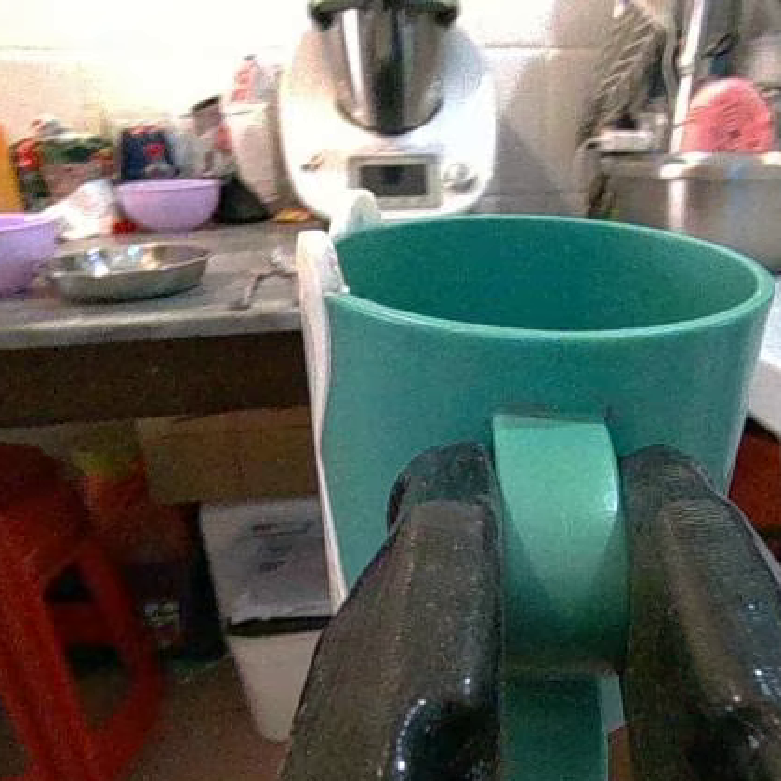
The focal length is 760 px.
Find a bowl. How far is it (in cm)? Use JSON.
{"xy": [162, 205], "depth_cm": 103.0}
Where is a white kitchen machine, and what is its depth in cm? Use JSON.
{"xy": [389, 110], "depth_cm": 99.6}
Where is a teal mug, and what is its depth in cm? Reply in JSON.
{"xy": [558, 343], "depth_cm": 9.3}
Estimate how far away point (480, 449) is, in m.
0.093
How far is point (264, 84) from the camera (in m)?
1.131
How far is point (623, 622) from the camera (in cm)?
7.8
